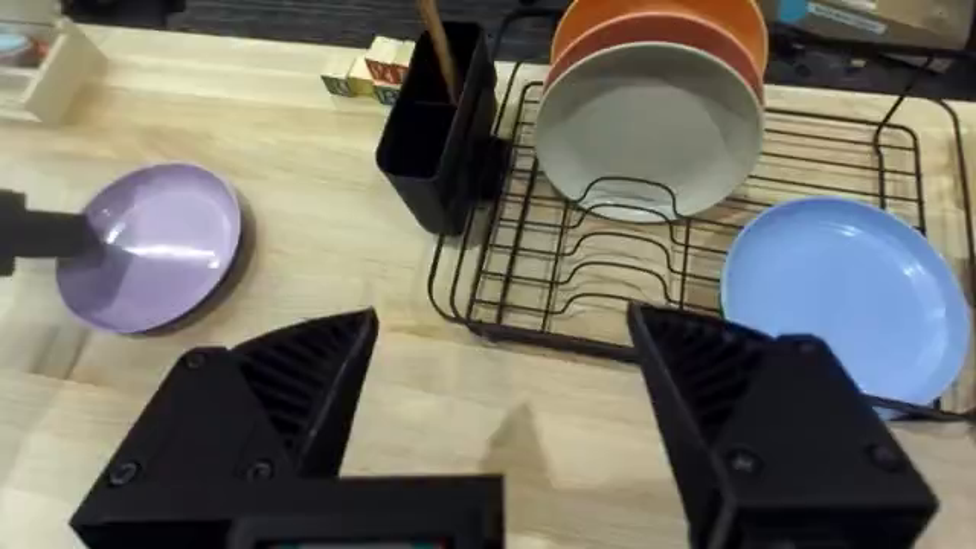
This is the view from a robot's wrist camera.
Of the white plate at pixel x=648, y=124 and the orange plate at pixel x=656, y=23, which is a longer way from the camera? The white plate, I'd say.
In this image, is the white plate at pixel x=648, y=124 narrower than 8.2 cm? no
